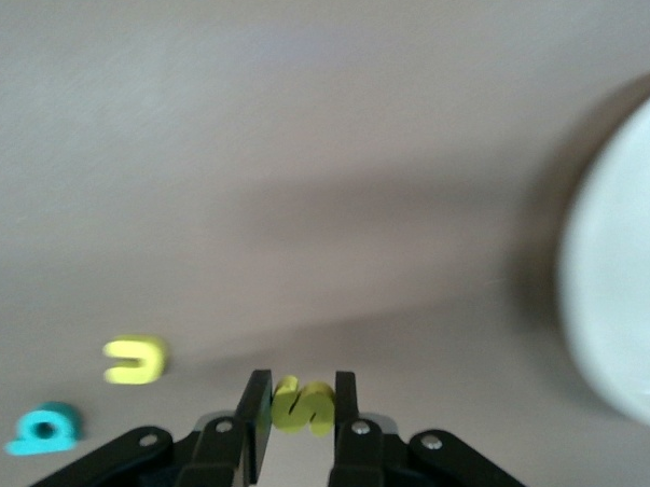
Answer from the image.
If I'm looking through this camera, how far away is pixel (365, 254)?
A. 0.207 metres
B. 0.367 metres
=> A.
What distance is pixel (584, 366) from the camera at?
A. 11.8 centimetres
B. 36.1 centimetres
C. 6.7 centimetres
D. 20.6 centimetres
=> D.
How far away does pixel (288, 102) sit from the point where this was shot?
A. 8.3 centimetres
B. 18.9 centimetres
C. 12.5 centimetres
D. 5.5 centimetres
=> B.
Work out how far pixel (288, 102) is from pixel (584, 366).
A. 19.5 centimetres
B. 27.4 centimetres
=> A.
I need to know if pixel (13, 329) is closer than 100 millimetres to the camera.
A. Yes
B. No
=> B.
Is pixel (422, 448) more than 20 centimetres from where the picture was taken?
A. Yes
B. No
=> B.
